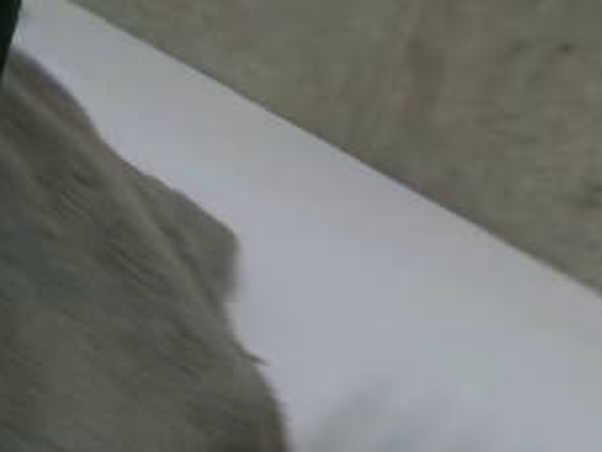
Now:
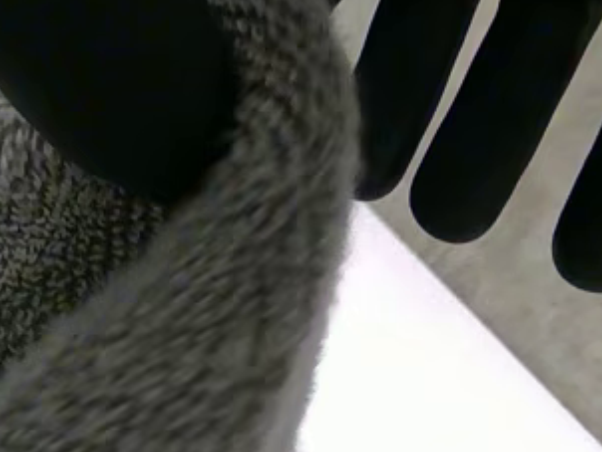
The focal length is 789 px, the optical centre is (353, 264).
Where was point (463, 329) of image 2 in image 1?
[403, 201]
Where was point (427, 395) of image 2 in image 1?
[388, 256]
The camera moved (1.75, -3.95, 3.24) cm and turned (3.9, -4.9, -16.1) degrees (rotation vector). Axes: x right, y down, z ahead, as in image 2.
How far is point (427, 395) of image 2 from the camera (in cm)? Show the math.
In image 1: (388, 256)
Lens distortion: small
Without the rotation = (388, 256) rotated by (-3.9, 4.9, 16.1) degrees = (449, 329)
Disparity in y = 329 − 395 = -66 px
Pixels from centre = 329 − 264 = 65 px
Depth = (focal length × move down − pixels from centre × move ahead) / disparity = (789 × (-3.95) − 65 × 3.24) / (-66) = (-3116.55 − 210.6) / (-66) = -3327.15 / (-66) = 50.4 cm
